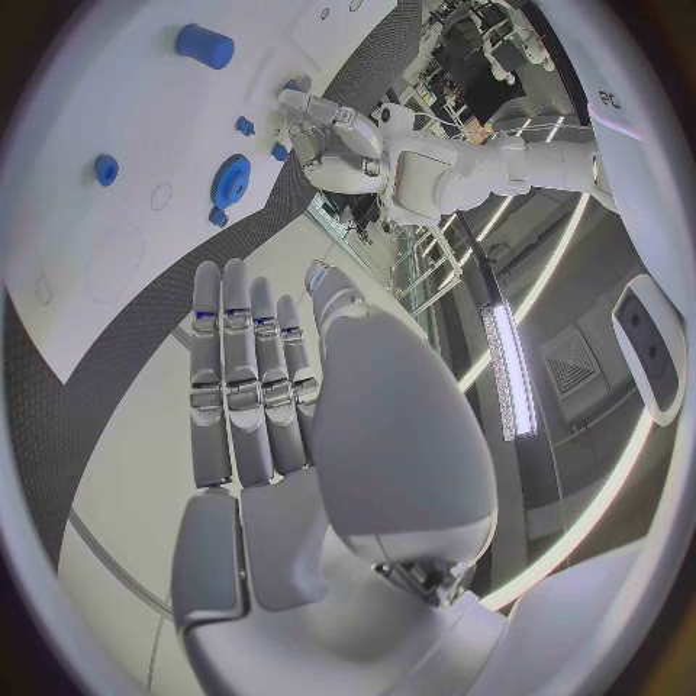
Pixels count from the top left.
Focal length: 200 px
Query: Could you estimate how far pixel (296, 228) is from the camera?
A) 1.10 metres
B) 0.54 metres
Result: A
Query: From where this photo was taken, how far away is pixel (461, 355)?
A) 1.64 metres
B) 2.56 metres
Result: B
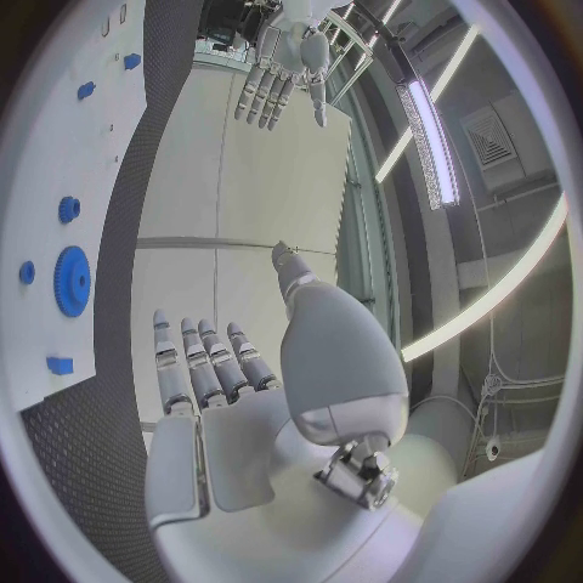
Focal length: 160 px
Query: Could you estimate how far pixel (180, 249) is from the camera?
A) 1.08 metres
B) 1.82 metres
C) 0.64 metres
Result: C
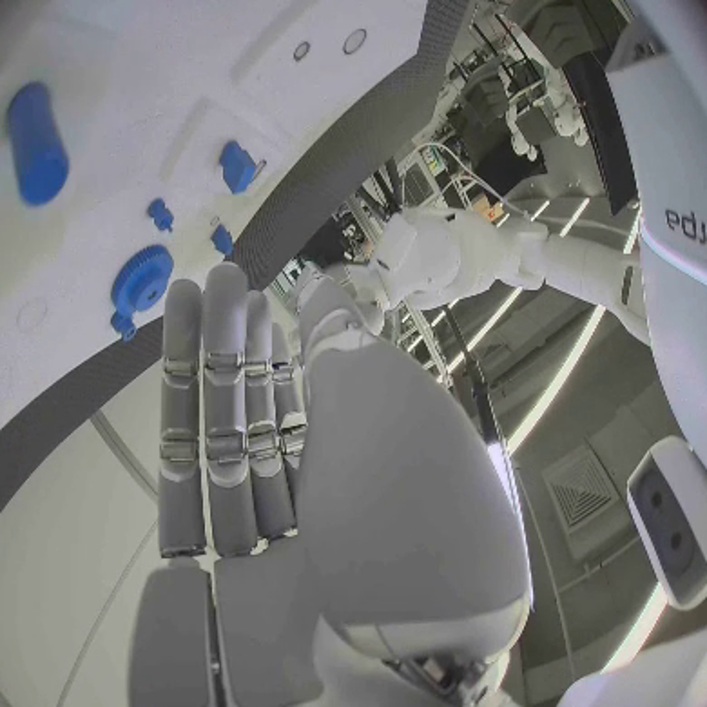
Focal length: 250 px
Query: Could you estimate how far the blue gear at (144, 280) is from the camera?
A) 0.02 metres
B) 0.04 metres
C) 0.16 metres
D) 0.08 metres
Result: C
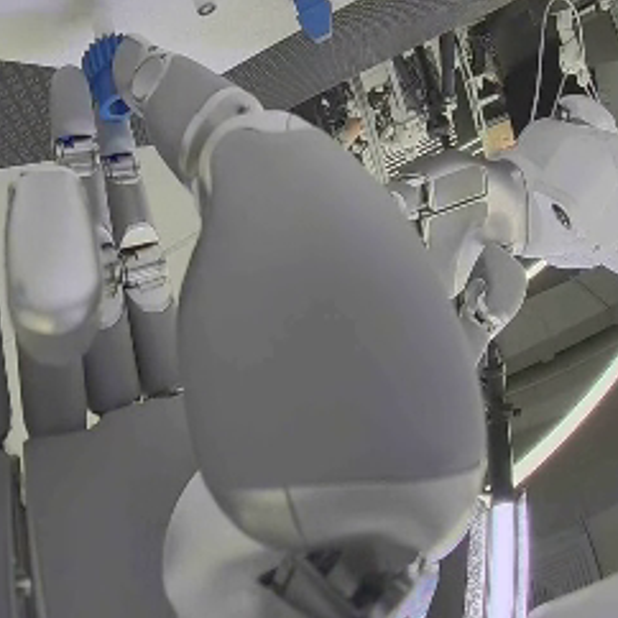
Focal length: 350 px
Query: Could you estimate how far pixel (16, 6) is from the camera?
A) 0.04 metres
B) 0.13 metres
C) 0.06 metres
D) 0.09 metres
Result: C
